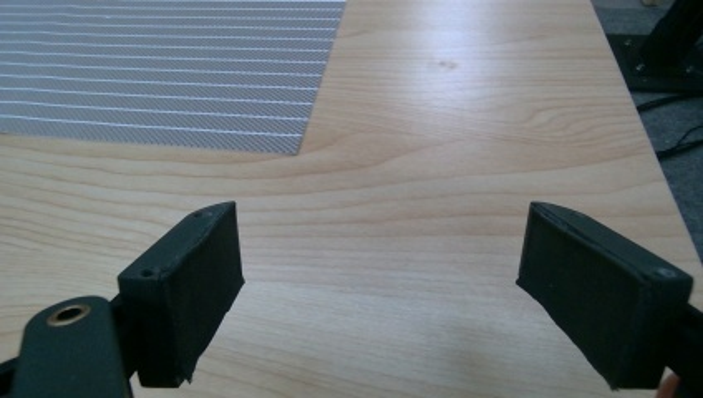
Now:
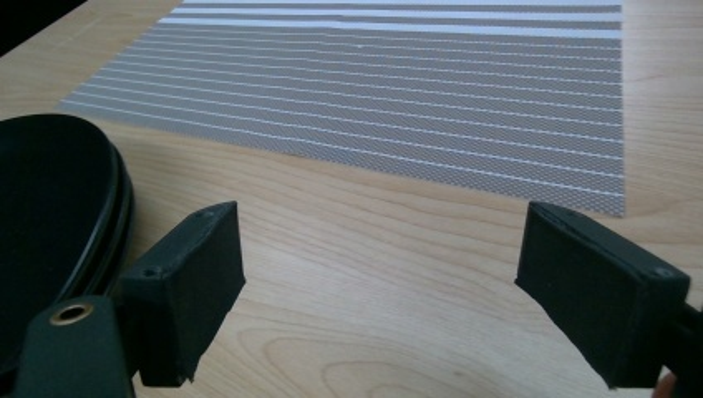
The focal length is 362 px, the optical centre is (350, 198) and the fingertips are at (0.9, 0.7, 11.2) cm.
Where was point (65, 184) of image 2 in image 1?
out of view
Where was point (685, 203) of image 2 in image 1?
[350, 136]
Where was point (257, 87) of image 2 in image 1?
out of view
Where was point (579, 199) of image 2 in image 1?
[264, 143]
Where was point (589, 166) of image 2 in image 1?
[282, 113]
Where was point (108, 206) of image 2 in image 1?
out of view
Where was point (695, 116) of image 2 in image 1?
[379, 64]
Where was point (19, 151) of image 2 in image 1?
out of view
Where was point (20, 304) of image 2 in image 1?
out of view
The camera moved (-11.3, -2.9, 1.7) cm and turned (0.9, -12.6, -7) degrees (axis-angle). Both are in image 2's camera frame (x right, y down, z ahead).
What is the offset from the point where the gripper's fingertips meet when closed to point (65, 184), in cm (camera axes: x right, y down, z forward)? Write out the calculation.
In image 1: out of view, so can't triangulate
Depth by eye ≈ 19.8 cm
Right of the camera ≈ -15.8 cm
Down from the camera ≈ -0.8 cm
From the fingertips = (right, down, depth) - fingertips = (-15.8, -0.8, 19.8) - (0.9, 0.7, 11.2) = (-16.7, -1.5, 8.6) cm
Between the fingers? no
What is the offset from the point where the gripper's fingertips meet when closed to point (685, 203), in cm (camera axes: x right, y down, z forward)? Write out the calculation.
In image 1: (350, 136)
Lens distortion: small
Corrected for the turn = (350, 136) rotated by (-0.9, 12.6, 7) degrees = (438, 146)
Disparity in x = 438 - 685 = -247 px
Pixels from centre = 438 - 350 = 88 px
Depth = (focal length * move right - pixels from centre * move ahead) / disparity = (362 * (-11.3) - 88 * 1.7) / (-247) = (-4090.6 - 149.6) / (-247) = -4240.2 / (-247) = 17.2 cm
Right of the camera ≈ 16.1 cm
Down from the camera ≈ 0.2 cm
From the fingertips = (right, down, depth) - fingertips = (16.1, 0.2, 17.2) - (0.9, 0.7, 11.2) = (15.2, -0.5, 6.0) cm
Between the fingers? no
